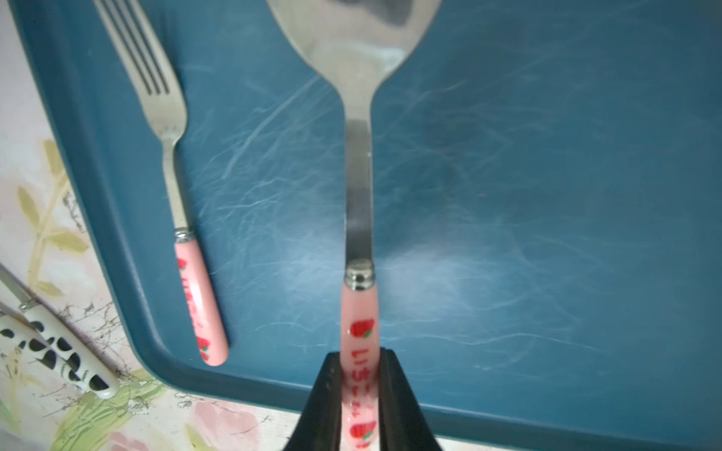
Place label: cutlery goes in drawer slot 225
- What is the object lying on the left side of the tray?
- It is a fork with a pink handle.
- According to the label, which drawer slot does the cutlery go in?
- Slot 225
- Which lies at the greater depth: the surface at (83, 331) or the surface at (249, 180)?
- The surface at (83, 331).
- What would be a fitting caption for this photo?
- A gripper reaches for a pink-handled utensil on a scratched tray.
- how far is it the surface at (69, 360) to the blue tray at (547, 195)
- 324 millimeters.
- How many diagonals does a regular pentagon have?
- A regular pentagon has five diagonals.
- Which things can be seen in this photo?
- There is a fork, a large metal utensil, a tray, a floral tablecloth, some black-and-white handles and dark gripper fingers.
- Which is the more faraway one, the surface at (181, 251) or the blue tray at (547, 195)?
- The surface at (181, 251).
